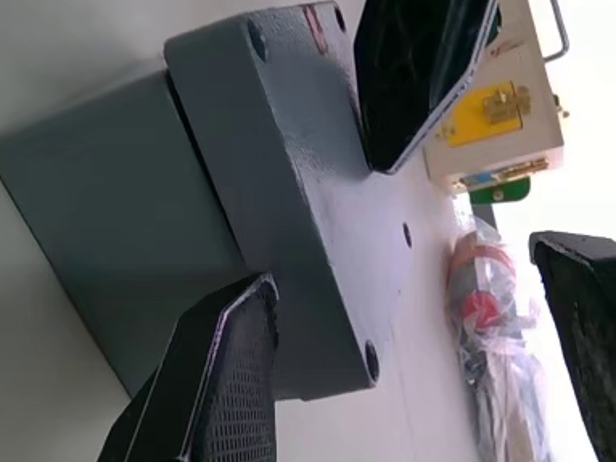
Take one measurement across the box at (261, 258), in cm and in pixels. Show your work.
Real size ≈ 6.5 cm
Edges: (156, 70), (337, 393)
Size in the image = √((337 − 156)² + (393 − 70)²) = 370 px
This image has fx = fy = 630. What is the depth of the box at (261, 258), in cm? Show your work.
Distance from the camera = focal length × real size ÷ size in the image = 630 × 6.5 ÷ 370 = 11.1 cm
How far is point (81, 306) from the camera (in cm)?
11.3
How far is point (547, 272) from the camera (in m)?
0.10
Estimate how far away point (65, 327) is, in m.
0.11
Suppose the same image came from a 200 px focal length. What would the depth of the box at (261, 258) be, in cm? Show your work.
Distance from the camera = focal length × real size ÷ size in the image = 200 × 6.5 ÷ 370 = 3.5 cm
